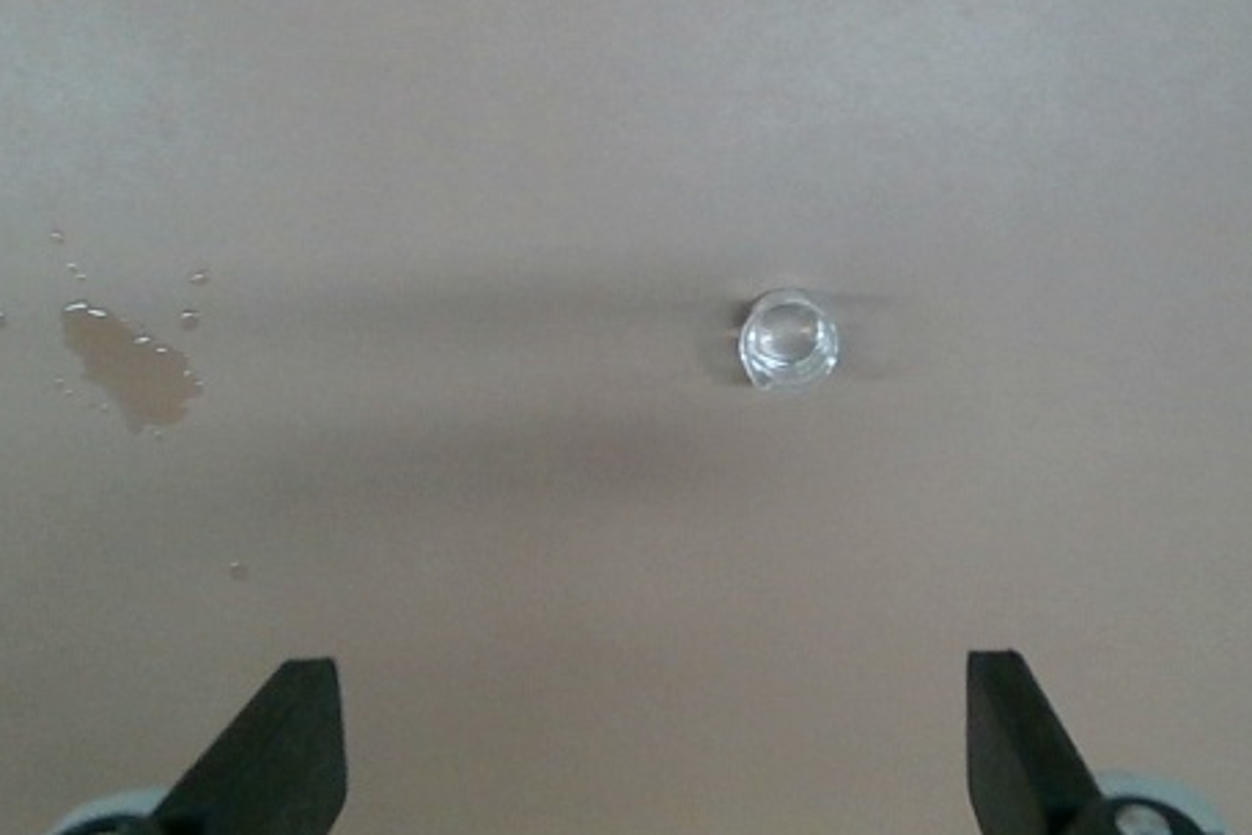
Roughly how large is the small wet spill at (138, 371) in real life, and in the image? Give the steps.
Real size ≈ 8.9 cm
Edges: (78, 303), (180, 418)
Apparent size = √((180 - 78)² + (418 - 303)²) = 154 px
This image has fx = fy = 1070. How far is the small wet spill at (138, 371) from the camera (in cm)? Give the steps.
Distance from the camera = focal length · real size / apparent size = 1070 · 8.9 / 154 = 61.8 cm
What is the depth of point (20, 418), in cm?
62.9
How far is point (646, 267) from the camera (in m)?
0.61
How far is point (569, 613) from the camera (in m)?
0.64
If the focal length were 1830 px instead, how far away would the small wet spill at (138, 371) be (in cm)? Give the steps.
Distance from the camera = focal length · real size / apparent size = 1830 · 8.9 / 154 = 105.8 cm
